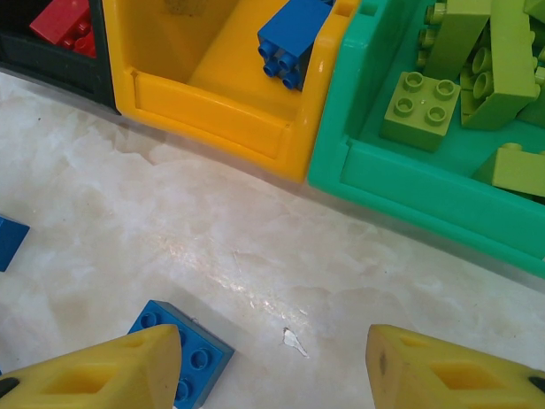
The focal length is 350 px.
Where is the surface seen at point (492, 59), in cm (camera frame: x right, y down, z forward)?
(10.6, -7.0, 16.7)

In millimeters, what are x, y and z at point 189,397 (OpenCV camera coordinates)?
(-38, 88, 156)

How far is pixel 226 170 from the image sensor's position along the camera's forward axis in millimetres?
214

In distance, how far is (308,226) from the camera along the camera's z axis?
0.194 m

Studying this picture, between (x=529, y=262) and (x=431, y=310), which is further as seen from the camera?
(x=431, y=310)

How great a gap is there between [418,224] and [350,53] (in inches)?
3.08

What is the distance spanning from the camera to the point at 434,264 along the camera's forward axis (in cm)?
17.6

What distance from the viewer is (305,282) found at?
18.4cm

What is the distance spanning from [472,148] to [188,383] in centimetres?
18.8

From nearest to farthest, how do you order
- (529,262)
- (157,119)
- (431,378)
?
(431,378), (529,262), (157,119)

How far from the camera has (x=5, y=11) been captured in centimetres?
23.2

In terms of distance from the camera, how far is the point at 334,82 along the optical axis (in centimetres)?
14.0

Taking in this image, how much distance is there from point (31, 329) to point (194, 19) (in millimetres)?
212

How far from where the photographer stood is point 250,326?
0.181m

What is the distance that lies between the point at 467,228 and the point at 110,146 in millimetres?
218

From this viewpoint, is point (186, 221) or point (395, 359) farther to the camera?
point (186, 221)

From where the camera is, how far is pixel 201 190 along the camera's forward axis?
0.697 feet

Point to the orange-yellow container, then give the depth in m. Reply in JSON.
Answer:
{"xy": [219, 111], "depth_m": 0.177}
